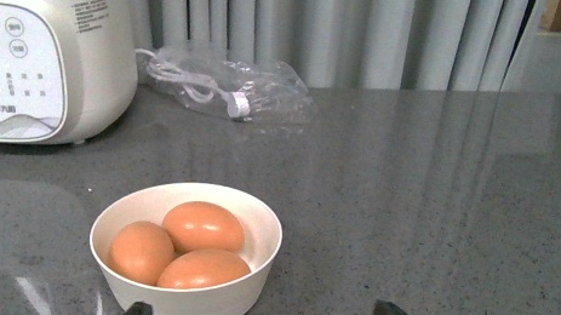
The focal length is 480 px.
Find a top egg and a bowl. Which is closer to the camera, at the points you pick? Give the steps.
Top egg: pixel (195, 224), depth ~ 32.2 cm
Bowl: pixel (201, 309), depth ~ 26.6 cm
Compare the depths: 26.6 < 32.2
Closer to the camera: bowl
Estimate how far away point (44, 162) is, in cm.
48.8
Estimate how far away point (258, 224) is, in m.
0.326
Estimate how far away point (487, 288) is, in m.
0.326
